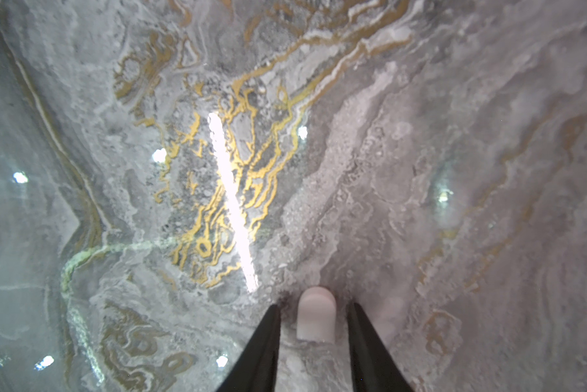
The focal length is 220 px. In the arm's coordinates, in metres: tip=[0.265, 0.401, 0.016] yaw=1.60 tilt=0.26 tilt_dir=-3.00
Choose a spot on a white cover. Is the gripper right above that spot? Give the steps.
White cover: pixel (316, 316)
Going straight down, the gripper lands at: (313, 318)
Offset right in the image ≈ 0.001 m
Offset up in the image ≈ 0.004 m
Image right, in the arm's axes = (cos(yaw), sin(yaw)) = (cos(1.60), sin(1.60)) = (-0.029, 1.000)
Image up, in the arm's axes = (-sin(yaw), cos(yaw)) = (-1.000, -0.029)
Move = offset right · image right + offset up · image up = 0.001 · (-0.029, 1.000) + 0.004 · (-1.000, -0.029) = (-0.004, 0.001) m
New position = tip + move = (0.265, 0.401) + (-0.004, 0.001) = (0.261, 0.402) m
Distance to move = √((-0.004)² + 0.001²) = 0.004 m
Lined up (within 0.02 m)? 0.004 < 0.02, so yes
